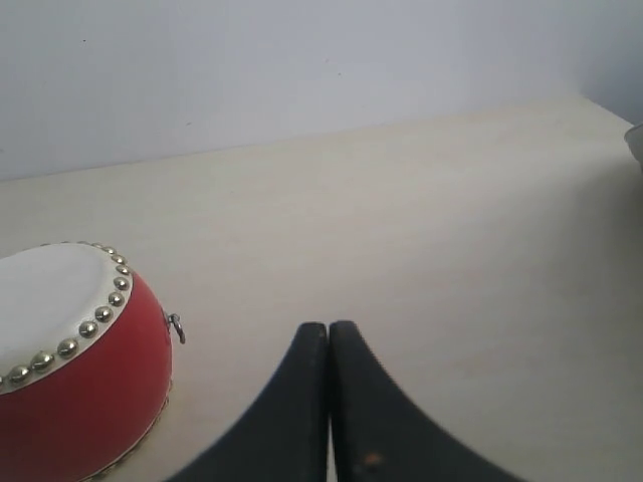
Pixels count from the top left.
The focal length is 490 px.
Out of the spot at [277, 299] and the red drum at pixel [91, 403], which is closer in? Reply in plain English.

It's the red drum at pixel [91, 403].

What's the 3D distance the spot at [41, 135] to the red drum at pixel [91, 403]? Reply in plain English.

Somewhere around 51.2 cm.

need distance the spot at [538, 90] to the spot at [323, 206]
Reply in plain English.

Roughly 37.0 cm.

What depth would a depth sensor at the camera report for the spot at [178, 192]? Reply in plain English.

It's roughly 59.1 cm from the lens.

Give the depth of the spot at [323, 206] relative to the camera. Reply in plain English.

Roughly 52.6 cm from the viewpoint.

Using depth, how far is the spot at [355, 77] from the spot at [178, 192]? Reply in plain English.

Roughly 26.9 cm.

